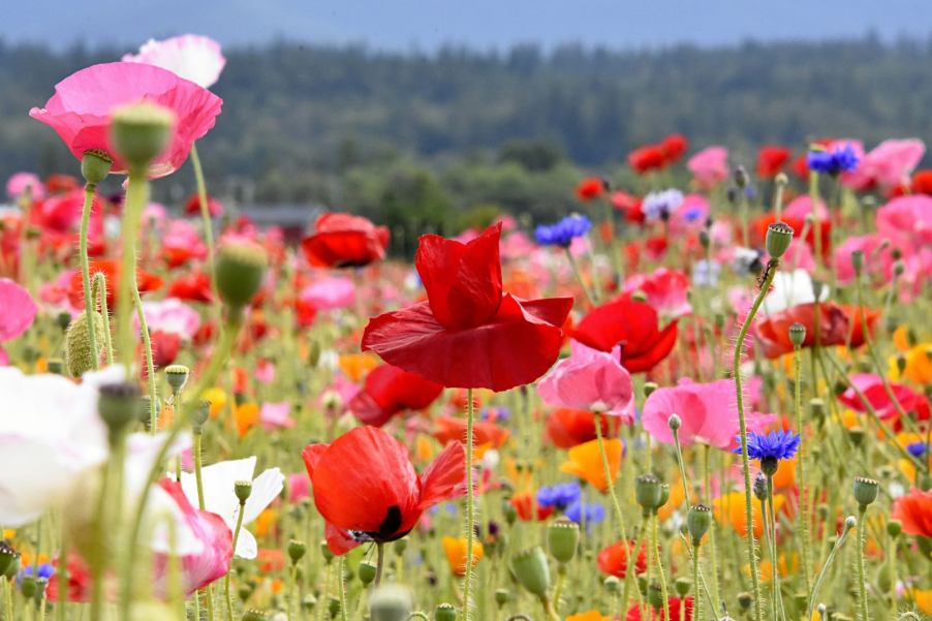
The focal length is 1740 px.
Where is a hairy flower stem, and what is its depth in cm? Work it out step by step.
Pixel: (801, 464)
Edge pixels: (797, 346), (807, 592)
Size in pixels = sqrt((807 - 797)^2 + (592 - 346)^2) = 246 px
True size: about 11.1 cm
Distance = focal length * true size / size in pixels = 1740 * 11.1 / 246 = 78.5 cm
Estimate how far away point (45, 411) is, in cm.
48.0
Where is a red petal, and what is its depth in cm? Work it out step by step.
Pixel: (466, 348)
Edge pixels: (363, 340), (559, 352)
Size in pixels = sqrt((559 - 363)^2 + (352 - 340)^2) = 196 px
True size: about 7.7 cm
Distance = focal length * true size / size in pixels = 1740 * 7.7 / 196 = 68.4 cm
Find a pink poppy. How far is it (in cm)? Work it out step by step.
Pixel: (126, 88)
Edge pixels: (29, 111), (219, 113)
Size in pixels = sqrt((219 - 29)^2 + (113 - 111)^2) = 190 px
True size: about 7.2 cm
Distance = focal length * true size / size in pixels = 1740 * 7.2 / 190 = 65.9 cm
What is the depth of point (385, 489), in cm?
66.6
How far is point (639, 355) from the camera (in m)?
0.898
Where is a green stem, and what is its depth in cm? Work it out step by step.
Pixel: (86, 268)
Edge pixels: (86, 183), (96, 363)
Size in pixels = sqrt((96 - 86)^2 + (363 - 183)^2) = 180 px
True size: about 6.6 cm
Distance = focal length * true size / size in pixels = 1740 * 6.6 / 180 = 63.8 cm
